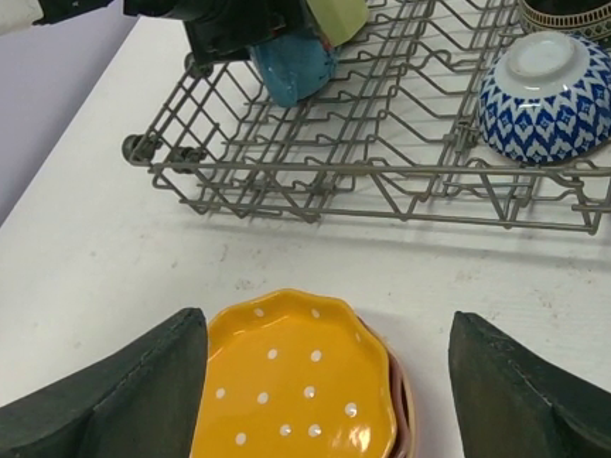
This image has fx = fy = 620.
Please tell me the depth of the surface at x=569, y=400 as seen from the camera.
roughly 8.6 cm

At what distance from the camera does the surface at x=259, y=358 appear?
roughly 43.5 cm

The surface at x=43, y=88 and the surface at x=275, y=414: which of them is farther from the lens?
the surface at x=43, y=88

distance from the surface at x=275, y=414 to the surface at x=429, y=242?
roughly 18.2 cm

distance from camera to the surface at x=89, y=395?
roughly 9.0 cm

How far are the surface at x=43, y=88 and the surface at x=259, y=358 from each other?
roughly 67.1 cm

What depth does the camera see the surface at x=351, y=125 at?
roughly 60.7 cm

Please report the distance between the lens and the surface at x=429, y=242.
roughly 48.3 cm

